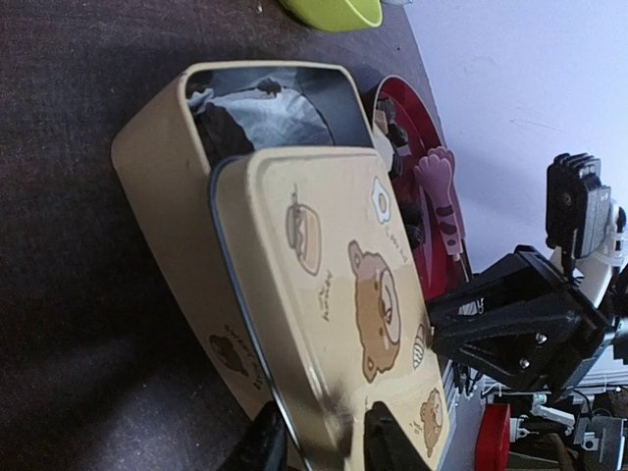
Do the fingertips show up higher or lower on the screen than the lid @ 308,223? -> The fingertips are lower in the picture.
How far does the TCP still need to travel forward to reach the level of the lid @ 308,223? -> Still 2.6cm.
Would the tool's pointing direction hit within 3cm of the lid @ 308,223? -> No
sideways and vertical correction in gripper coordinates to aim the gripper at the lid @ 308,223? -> Move the gripper 0.5cm to the left and 5.3cm up.
